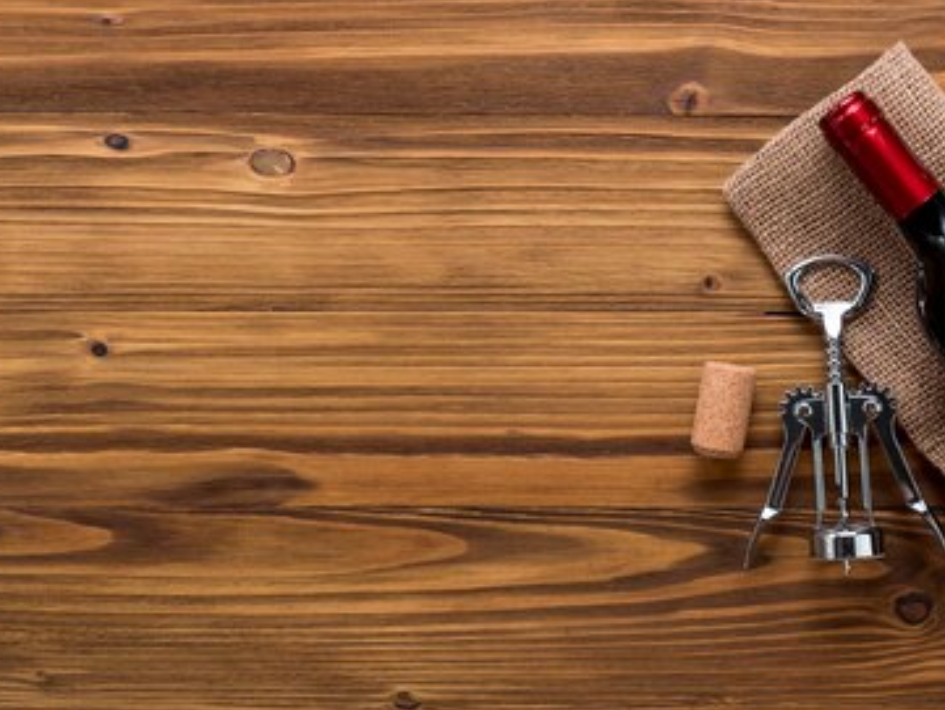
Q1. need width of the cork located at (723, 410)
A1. roughly 2.6 cm

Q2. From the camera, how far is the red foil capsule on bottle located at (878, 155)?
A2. roughly 75.5 cm

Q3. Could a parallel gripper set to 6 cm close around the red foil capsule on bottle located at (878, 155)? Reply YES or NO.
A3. YES

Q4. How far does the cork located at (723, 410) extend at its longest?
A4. roughly 4.4 cm

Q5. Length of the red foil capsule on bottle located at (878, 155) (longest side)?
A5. roughly 5.5 cm

